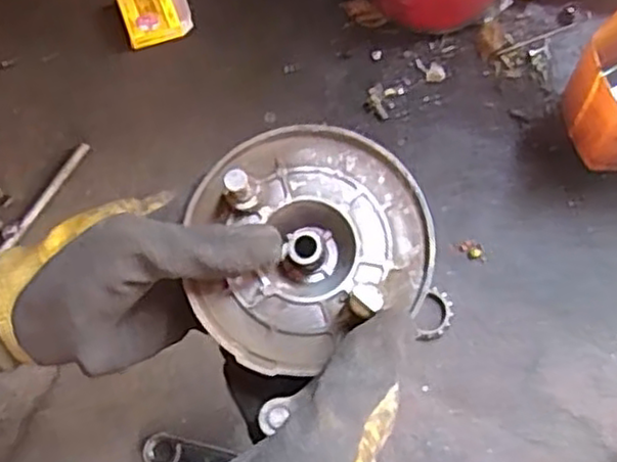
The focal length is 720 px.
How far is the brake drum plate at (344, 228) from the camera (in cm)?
38.0
